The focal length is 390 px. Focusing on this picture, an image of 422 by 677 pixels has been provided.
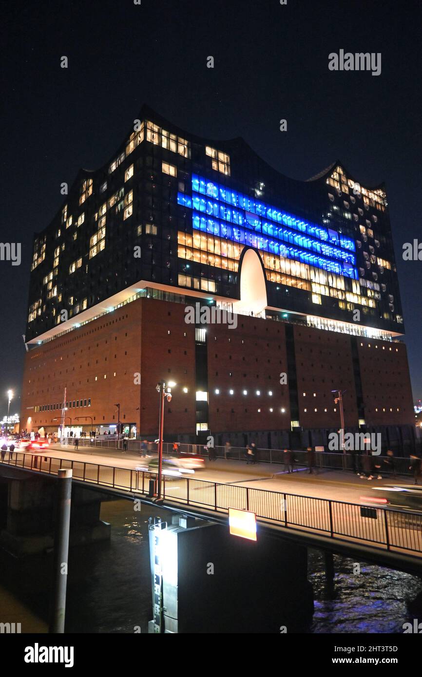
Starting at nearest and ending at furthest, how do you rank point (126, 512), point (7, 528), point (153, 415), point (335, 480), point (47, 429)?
point (335, 480) < point (7, 528) < point (126, 512) < point (153, 415) < point (47, 429)

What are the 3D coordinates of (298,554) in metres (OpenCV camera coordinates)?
(3.80, 9.35, 16.69)

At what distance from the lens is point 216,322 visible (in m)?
60.2

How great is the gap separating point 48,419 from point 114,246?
37.1m

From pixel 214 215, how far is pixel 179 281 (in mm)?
15027

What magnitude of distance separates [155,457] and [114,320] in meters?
32.6

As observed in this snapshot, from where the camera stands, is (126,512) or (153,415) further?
(153,415)

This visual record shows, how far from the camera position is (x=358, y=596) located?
1766cm

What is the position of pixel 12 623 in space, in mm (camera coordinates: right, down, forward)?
(-8154, 11696, 15844)

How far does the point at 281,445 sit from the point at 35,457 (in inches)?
1792

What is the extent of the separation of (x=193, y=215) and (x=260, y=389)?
30.0m

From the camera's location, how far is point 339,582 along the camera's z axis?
19.3 meters

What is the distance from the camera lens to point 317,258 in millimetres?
79625

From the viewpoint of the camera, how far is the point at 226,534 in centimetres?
1485

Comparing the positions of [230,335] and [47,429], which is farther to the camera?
[47,429]

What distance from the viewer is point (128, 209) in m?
58.4

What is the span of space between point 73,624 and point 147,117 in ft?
203

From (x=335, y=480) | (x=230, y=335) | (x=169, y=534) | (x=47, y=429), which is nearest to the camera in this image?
(x=169, y=534)

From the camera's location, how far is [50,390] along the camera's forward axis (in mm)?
76625

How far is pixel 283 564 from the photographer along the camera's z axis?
1627cm

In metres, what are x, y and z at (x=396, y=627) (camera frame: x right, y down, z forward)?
(7.22, 11.22, 14.99)

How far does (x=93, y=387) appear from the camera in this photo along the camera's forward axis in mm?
61781

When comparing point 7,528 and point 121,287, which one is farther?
point 121,287
